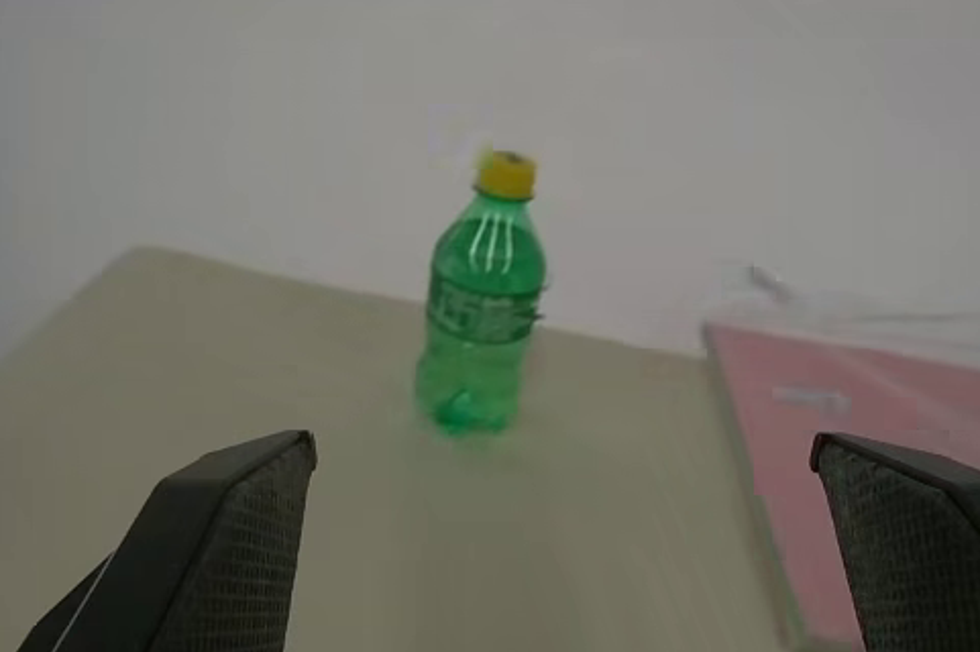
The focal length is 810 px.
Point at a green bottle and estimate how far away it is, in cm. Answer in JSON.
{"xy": [490, 265], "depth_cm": 41.4}
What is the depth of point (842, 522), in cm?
9.9
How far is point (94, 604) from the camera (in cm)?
6.3
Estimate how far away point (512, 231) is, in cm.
41.4
